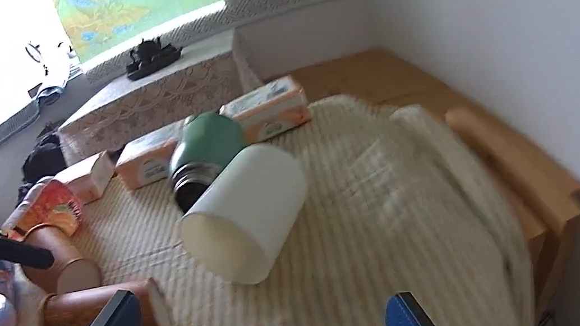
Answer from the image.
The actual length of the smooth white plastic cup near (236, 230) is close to 0.11m.
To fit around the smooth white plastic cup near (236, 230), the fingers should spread 0.07m.
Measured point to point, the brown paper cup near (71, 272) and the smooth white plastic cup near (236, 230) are 0.17m apart.
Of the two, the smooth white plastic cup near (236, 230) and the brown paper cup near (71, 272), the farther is the brown paper cup.
